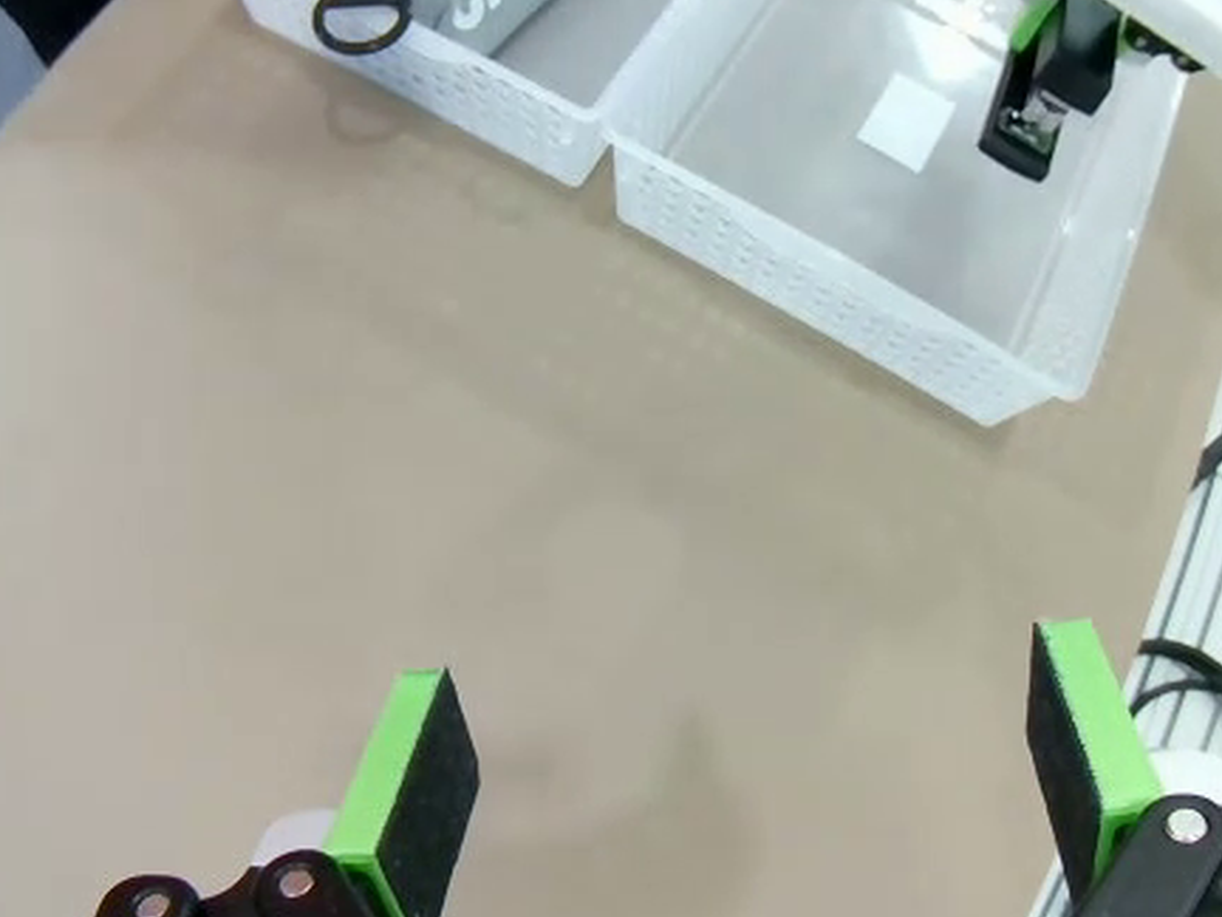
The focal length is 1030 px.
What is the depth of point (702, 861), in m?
0.367
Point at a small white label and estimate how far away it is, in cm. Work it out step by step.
Position in the image: (912, 117)
Edge pixels: (879, 104), (937, 139)
Size in pixels = sqrt((937 - 879)^2 + (139 - 104)^2) = 68 px
True size: about 3.4 cm
Depth = focal length * true size / size in pixels = 1030 * 3.4 / 68 = 51.5 cm
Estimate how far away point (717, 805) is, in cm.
37.5
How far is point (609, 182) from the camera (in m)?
0.460
